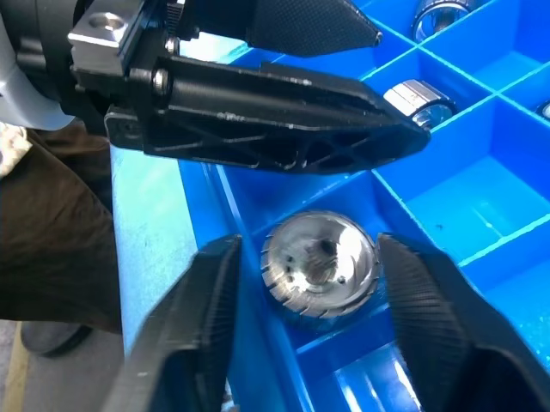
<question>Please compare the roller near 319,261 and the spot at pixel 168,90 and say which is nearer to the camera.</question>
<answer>the spot at pixel 168,90</answer>
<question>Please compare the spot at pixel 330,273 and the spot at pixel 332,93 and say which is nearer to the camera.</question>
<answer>the spot at pixel 332,93</answer>
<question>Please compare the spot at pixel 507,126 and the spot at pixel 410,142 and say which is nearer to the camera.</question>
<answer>the spot at pixel 410,142</answer>
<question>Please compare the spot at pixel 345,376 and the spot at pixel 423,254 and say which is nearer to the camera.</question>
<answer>the spot at pixel 423,254</answer>
